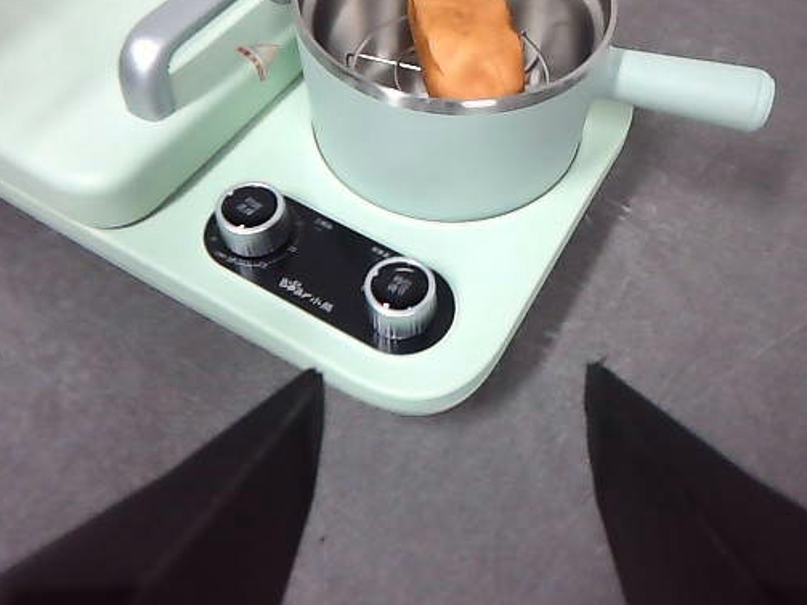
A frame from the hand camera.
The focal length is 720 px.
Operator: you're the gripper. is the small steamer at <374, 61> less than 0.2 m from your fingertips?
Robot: No.
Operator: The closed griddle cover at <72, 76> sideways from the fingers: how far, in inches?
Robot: Left by 7.8 in.
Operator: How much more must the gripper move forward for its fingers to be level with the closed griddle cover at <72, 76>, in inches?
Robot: About 10.8 in.
